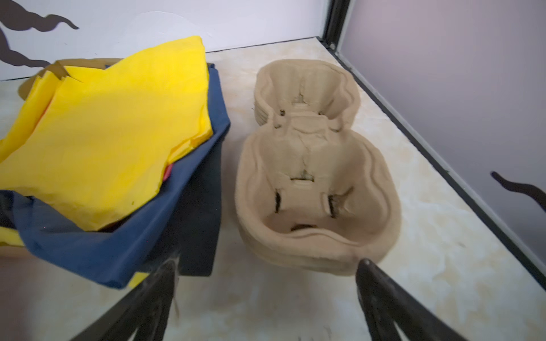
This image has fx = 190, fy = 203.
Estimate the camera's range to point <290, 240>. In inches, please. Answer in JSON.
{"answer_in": 4.1}

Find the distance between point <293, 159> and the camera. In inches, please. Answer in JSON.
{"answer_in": 6.8}

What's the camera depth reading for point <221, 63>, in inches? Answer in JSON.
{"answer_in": 13.7}

